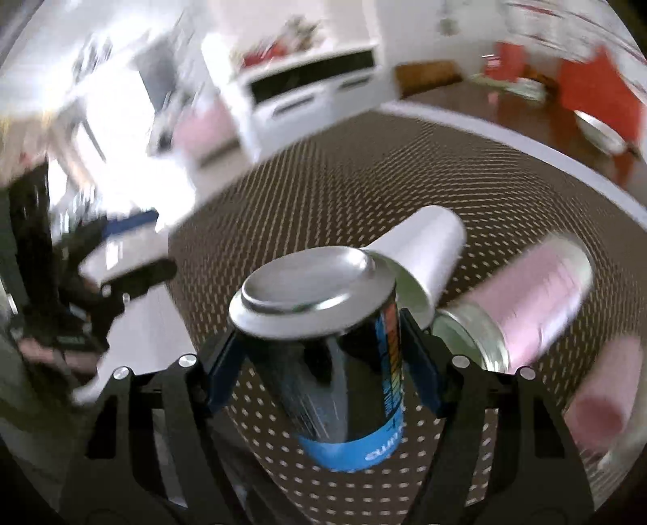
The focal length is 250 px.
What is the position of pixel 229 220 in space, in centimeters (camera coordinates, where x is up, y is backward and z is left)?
(4.2, -33.6, 13.6)

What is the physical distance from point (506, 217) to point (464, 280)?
0.360 feet

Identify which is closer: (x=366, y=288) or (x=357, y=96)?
(x=366, y=288)

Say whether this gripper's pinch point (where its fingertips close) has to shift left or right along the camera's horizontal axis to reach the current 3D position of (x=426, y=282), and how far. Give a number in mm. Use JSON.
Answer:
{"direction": "right", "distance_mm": 58}

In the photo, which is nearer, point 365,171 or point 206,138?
point 365,171

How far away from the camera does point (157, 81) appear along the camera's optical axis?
67.40 inches

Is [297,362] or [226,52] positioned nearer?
[297,362]

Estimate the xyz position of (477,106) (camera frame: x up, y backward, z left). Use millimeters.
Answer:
(372, -472, -394)

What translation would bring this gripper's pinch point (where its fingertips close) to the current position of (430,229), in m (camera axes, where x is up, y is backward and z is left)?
(0.052, -0.039, -0.075)

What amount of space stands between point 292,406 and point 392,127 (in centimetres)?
48.3

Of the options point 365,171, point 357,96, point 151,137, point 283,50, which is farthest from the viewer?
point 151,137

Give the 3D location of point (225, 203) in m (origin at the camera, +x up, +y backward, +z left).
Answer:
(0.075, -0.371, 0.157)

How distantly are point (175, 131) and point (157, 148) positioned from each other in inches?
11.45

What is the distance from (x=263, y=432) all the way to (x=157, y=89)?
2988mm

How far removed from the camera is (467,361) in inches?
2.82

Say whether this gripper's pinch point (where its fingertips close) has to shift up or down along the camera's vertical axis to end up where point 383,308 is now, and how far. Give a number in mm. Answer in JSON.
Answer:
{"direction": "up", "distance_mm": 18}

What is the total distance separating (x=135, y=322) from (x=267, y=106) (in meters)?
1.20

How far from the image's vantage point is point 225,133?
2565 millimetres

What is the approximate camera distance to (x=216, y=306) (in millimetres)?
238

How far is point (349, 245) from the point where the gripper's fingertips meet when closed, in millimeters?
135

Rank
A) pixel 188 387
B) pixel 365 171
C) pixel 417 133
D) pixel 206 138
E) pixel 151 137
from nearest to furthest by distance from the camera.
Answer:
pixel 188 387 < pixel 365 171 < pixel 417 133 < pixel 151 137 < pixel 206 138

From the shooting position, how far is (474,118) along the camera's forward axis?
1.360ft

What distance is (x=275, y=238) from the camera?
0.944ft

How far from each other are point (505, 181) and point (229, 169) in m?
2.30

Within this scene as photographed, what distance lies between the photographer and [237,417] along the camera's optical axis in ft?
0.52

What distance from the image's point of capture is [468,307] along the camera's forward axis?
0.12 meters

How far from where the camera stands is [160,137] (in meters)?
2.09
